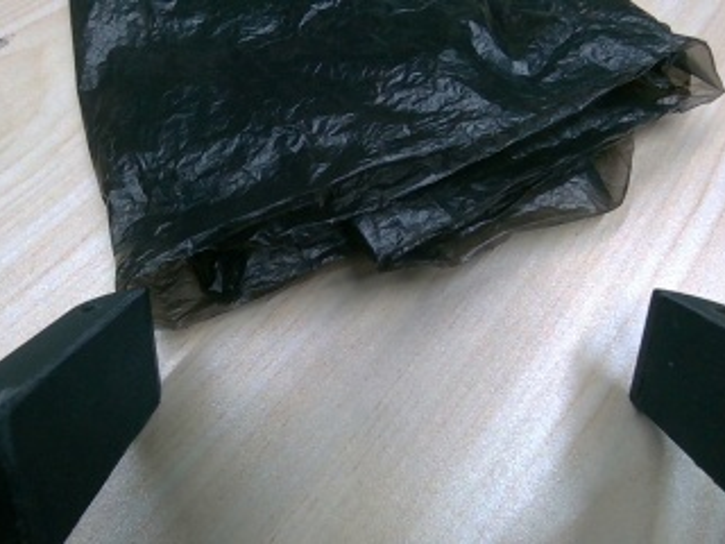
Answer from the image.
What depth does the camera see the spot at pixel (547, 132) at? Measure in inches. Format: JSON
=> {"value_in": 4.1}
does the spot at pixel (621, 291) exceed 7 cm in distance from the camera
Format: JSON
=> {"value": true}
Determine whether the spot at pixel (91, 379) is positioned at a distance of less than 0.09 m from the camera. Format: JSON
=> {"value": true}
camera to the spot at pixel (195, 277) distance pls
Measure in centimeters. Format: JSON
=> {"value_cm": 9.4}
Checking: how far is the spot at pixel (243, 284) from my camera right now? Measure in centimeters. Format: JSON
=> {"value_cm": 9.8}
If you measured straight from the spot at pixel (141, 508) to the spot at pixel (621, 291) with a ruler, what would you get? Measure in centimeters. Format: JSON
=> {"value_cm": 10.9}
